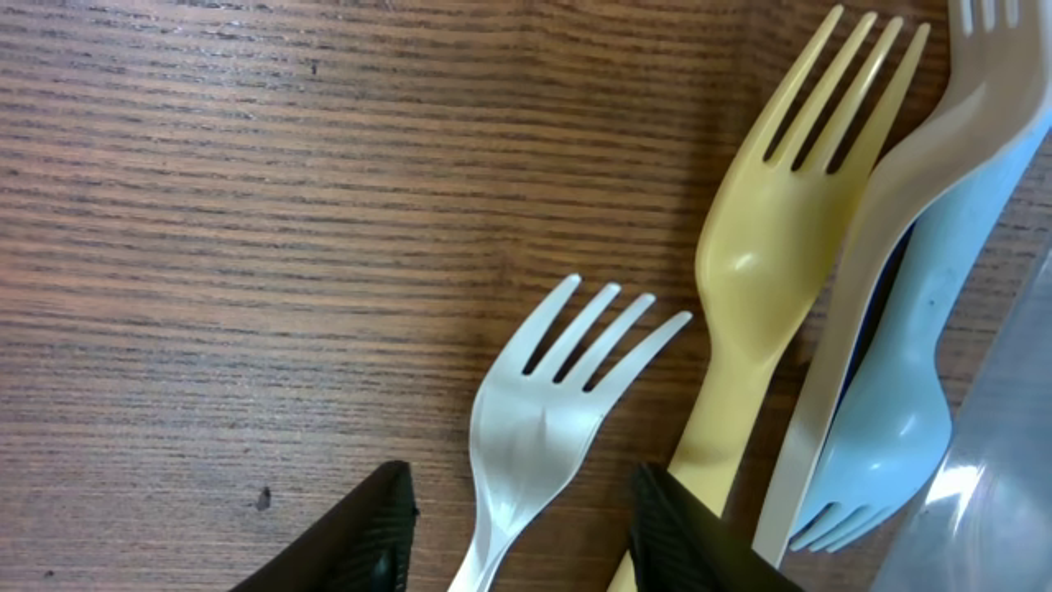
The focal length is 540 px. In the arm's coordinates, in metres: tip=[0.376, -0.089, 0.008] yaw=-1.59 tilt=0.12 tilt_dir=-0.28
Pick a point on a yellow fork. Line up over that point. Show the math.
Yellow fork: pixel (773, 263)
Where the gripper would land: (519, 435)
Offset right in the image: about 0.046 m
Offset up in the image: about 0.037 m
Image right, in the arm's axes = (cos(yaw), sin(yaw)) = (cos(-1.59), sin(-1.59)) = (-0.019, -1.000)
Image up, in the arm's axes = (-sin(yaw), cos(yaw)) = (1.000, -0.019)
Move = offset right * image right + offset up * image up = 0.046 * (-0.019, -1.000) + 0.037 * (1.000, -0.019) = (0.036, -0.047) m
New position = tip + move = (0.376, -0.089) + (0.036, -0.047) = (0.412, -0.136) m
Distance to move = sqrt(0.036^2 + (-0.047)^2) = 0.059 m
Lined up to begin with (within 0.02 m)? 0.059 >= 0.02, so no
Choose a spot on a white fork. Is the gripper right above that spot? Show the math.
White fork: pixel (551, 411)
Where the gripper would land: (519, 435)
Offset right in the image: about 0.006 m
Offset up in the image: about 0.005 m
Image right, in the arm's axes = (cos(yaw), sin(yaw)) = (cos(-1.59), sin(-1.59)) = (-0.019, -1.000)
Image up, in the arm's axes = (-sin(yaw), cos(yaw)) = (1.000, -0.019)
Move = offset right * image right + offset up * image up = 0.006 * (-0.019, -1.000) + 0.005 * (1.000, -0.019) = (0.005, -0.006) m
New position = tip + move = (0.376, -0.089) + (0.005, -0.006) = (0.381, -0.095) m
Distance to move = sqrt(0.005^2 + (-0.006)^2) = 0.008 m
Lined up (within 0.02 m)? 0.008 < 0.02, so yes
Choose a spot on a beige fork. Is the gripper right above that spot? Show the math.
Beige fork: pixel (921, 180)
Where the gripper would land: (519, 435)
Offset right in the image: about 0.067 m
Offset up in the image: about 0.053 m
Image right, in the arm's axes = (cos(yaw), sin(yaw)) = (cos(-1.59), sin(-1.59)) = (-0.019, -1.000)
Image up, in the arm's axes = (-sin(yaw), cos(yaw)) = (1.000, -0.019)
Move = offset right * image right + offset up * image up = 0.067 * (-0.019, -1.000) + 0.053 * (1.000, -0.019) = (0.052, -0.068) m
New position = tip + move = (0.376, -0.089) + (0.052, -0.068) = (0.428, -0.157) m
Distance to move = sqrt(0.052^2 + (-0.068)^2) = 0.086 m
Lined up (within 0.02 m)? 0.086 >= 0.02, so no
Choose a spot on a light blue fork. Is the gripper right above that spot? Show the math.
Light blue fork: pixel (898, 438)
Where the gripper would land: (519, 435)
Offset right in the image: about 0.078 m
Offset up in the image: about 0.000 m
Image right, in the arm's axes = (cos(yaw), sin(yaw)) = (cos(-1.59), sin(-1.59)) = (-0.019, -1.000)
Image up, in the arm's axes = (-sin(yaw), cos(yaw)) = (1.000, -0.019)
Move = offset right * image right + offset up * image up = 0.078 * (-0.019, -1.000) + 0.000 * (1.000, -0.019) = (-0.001, -0.078) m
New position = tip + move = (0.376, -0.089) + (-0.001, -0.078) = (0.375, -0.167) m
Distance to move = sqrt((-0.001)^2 + (-0.078)^2) = 0.078 m
Lined up (within 0.02 m)? 0.078 >= 0.02, so no
